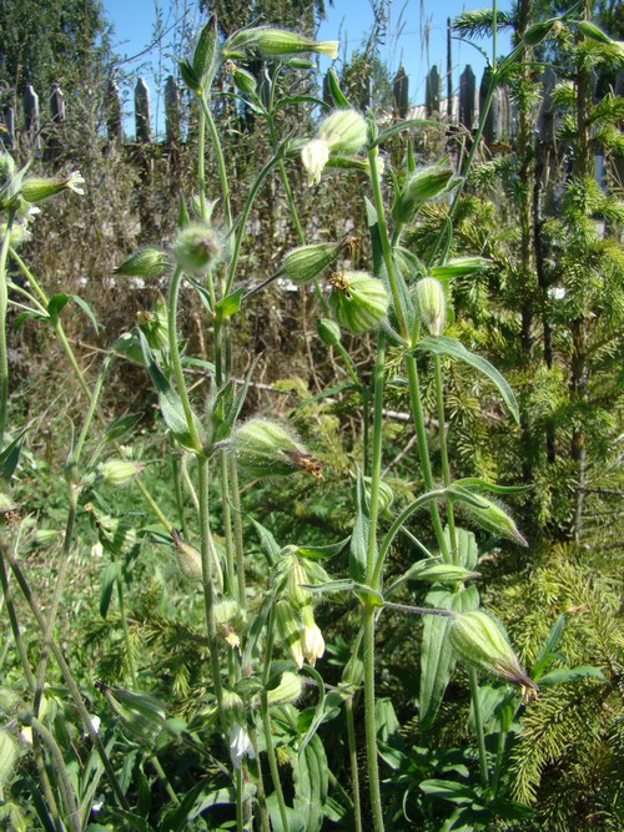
- gripper opening for the flower bud at column 288, row 43: 0.7 cm
- grip width for the seed capsule at column 488, row 648: 1.1 cm
- Distance (the pointed leaf at column 473, row 362, the green leaf at column 439, row 648): 8.3 cm
